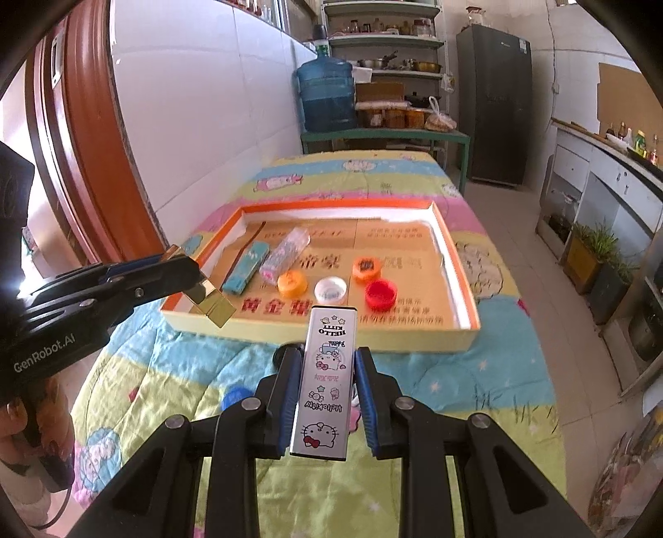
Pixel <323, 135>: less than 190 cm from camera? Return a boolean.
true
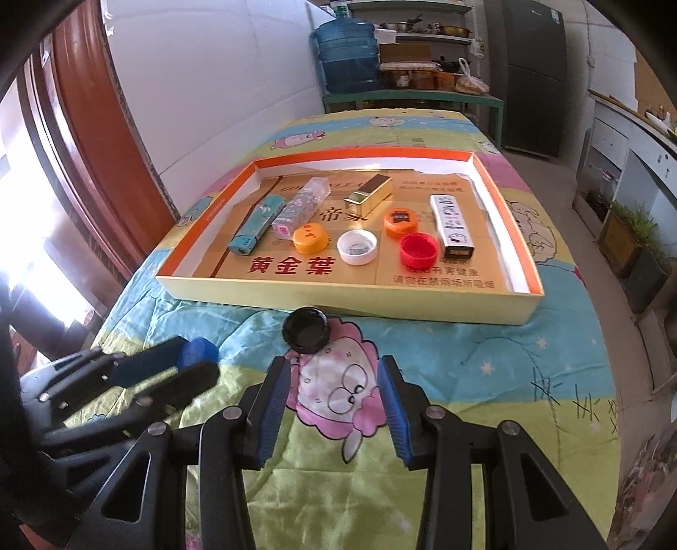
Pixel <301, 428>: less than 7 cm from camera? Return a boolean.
false
